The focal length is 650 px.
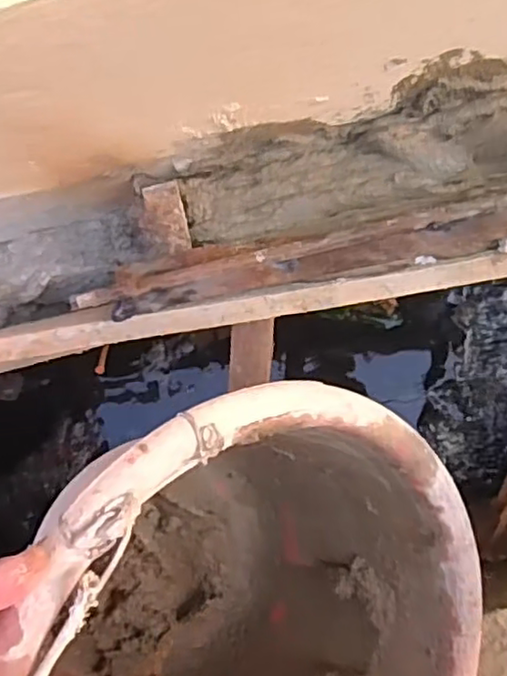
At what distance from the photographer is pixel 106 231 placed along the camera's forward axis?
513 millimetres

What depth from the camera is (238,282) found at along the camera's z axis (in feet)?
1.368

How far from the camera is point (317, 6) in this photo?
290mm

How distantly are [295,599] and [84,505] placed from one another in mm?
227

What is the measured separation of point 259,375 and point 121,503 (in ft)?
0.809

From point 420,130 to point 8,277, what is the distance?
13.51 inches

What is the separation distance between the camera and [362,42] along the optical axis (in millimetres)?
327

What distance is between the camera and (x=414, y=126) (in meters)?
0.409

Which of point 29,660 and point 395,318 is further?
point 395,318

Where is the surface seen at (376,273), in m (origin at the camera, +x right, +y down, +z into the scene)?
(0.080, -0.043, 0.421)

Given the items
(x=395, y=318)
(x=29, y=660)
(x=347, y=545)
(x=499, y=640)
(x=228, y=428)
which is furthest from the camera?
(x=395, y=318)

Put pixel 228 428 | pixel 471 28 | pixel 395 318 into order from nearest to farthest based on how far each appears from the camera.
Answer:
pixel 228 428 < pixel 471 28 < pixel 395 318

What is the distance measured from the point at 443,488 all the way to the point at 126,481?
6.95 inches

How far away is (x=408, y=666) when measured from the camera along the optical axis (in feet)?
1.215

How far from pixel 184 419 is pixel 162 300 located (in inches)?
6.66

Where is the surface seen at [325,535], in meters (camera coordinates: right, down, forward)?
(0.045, 0.123, 0.415)

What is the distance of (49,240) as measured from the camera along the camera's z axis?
51.6cm

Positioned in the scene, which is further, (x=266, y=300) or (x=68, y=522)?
(x=266, y=300)

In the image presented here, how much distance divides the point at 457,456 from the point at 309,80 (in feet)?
1.893

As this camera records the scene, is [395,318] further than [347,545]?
Yes

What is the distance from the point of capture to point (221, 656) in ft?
1.433

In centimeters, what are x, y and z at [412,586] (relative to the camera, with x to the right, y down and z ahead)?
(8.9, 13.9, 37.6)

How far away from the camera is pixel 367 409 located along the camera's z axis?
0.318 metres
